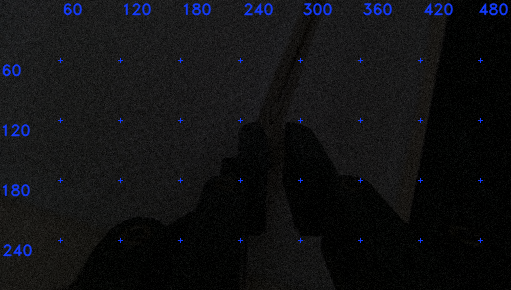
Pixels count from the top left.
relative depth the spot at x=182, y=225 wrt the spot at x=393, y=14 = -103 mm
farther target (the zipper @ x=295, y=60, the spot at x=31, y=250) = the zipper @ x=295, y=60
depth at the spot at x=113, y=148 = 118 mm
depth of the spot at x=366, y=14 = 167 mm
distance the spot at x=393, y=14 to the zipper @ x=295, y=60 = 83 mm
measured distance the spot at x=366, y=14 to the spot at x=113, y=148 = 168 mm
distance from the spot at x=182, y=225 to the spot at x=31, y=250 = 80 mm
